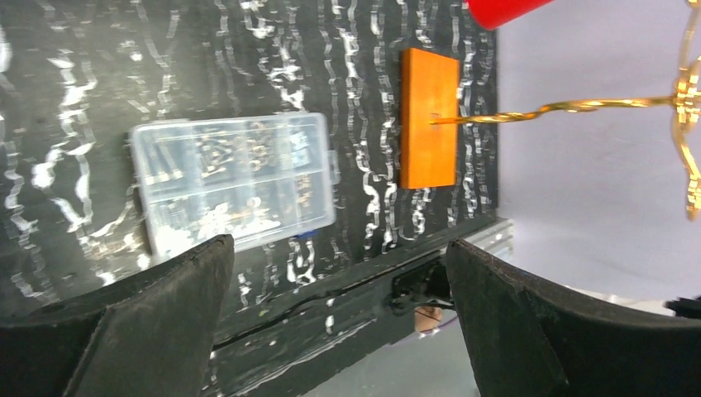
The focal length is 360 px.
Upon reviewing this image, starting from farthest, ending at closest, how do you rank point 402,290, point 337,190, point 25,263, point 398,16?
point 402,290 → point 398,16 → point 337,190 → point 25,263

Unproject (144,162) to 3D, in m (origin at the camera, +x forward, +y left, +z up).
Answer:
(0.309, 0.174, 0.034)

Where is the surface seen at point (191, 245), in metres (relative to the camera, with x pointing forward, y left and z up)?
(0.340, 0.146, -0.041)

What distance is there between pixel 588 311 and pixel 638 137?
69.1cm

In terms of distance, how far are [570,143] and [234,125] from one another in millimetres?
626

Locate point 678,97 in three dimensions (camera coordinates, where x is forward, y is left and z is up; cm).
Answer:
(35.3, -33.4, 10.5)

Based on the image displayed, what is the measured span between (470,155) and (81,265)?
2.069 ft

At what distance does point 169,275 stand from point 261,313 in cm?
36.8

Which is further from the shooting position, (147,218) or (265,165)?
(265,165)

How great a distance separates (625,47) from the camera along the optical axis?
586mm

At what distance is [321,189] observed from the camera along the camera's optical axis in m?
0.432

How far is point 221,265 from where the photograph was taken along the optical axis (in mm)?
137

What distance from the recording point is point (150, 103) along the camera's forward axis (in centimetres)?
34.0

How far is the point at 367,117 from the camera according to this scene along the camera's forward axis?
517 mm

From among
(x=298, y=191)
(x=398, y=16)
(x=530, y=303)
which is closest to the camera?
(x=530, y=303)

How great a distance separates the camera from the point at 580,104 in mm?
403

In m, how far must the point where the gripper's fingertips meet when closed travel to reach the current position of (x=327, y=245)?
0.350

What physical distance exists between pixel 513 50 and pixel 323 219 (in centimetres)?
57.2

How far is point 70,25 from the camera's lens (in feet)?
0.973

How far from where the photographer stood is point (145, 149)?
1.009 ft

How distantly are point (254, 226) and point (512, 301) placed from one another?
0.320 metres

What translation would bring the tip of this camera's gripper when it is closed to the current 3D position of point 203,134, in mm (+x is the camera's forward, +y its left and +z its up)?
(190, 131, 82)

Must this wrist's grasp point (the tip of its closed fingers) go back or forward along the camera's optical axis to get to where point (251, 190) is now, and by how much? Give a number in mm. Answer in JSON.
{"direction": "forward", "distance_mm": 231}

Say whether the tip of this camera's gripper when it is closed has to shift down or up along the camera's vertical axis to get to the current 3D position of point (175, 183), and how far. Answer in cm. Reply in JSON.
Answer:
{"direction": "up", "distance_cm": 3.5}

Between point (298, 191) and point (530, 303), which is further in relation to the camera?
point (298, 191)

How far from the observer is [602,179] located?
0.646 meters

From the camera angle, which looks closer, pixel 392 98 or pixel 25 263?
pixel 25 263
